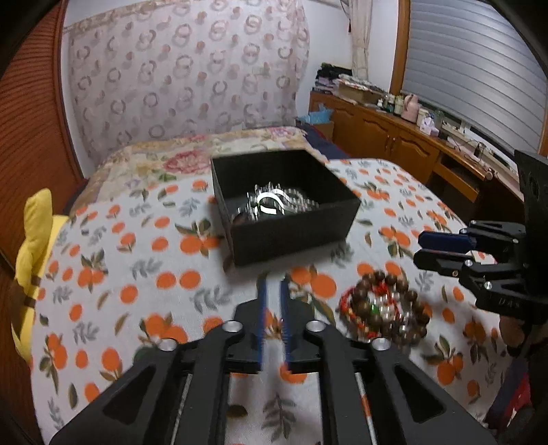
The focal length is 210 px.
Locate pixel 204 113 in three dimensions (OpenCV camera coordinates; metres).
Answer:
(-0.653, -1.134, 1.685)

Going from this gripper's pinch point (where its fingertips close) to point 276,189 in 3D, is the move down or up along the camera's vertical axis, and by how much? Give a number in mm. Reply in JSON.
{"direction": "up", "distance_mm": 88}

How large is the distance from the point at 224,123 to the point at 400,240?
80.45 inches

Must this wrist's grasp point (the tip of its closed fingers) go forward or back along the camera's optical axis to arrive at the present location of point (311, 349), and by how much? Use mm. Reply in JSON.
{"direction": "back", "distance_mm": 60}

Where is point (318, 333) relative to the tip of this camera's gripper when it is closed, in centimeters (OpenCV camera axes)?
(1.7, 0.4, -5.6)

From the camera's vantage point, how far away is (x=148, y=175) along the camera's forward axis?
0.852 meters

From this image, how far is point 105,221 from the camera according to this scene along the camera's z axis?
228mm

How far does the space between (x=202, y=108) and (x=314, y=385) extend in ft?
6.915

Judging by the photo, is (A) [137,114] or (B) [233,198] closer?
(B) [233,198]

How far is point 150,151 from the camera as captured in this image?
40.78 inches

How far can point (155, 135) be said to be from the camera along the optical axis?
161.3cm

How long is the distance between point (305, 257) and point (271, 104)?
82.88 inches

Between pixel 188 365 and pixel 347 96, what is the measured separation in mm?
2054

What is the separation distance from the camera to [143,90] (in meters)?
1.272

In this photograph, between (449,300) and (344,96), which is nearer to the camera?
(449,300)

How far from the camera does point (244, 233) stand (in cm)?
16.6

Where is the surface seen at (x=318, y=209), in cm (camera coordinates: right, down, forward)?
(3.8, -2.0, 17.7)

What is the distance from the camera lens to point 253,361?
0.067 m

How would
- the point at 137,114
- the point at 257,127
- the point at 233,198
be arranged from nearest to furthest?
the point at 233,198, the point at 137,114, the point at 257,127

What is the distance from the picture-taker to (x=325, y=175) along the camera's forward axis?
0.240 meters

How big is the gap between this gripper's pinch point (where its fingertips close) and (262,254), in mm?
66

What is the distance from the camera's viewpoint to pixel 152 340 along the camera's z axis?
0.444 feet

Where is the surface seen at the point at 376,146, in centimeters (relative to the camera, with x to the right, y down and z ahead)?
(80.3, -67.2, 140.2)

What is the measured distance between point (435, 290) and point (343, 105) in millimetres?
1907

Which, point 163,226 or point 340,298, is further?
point 163,226

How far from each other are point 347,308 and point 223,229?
153mm

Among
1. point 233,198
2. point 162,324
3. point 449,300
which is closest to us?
point 162,324
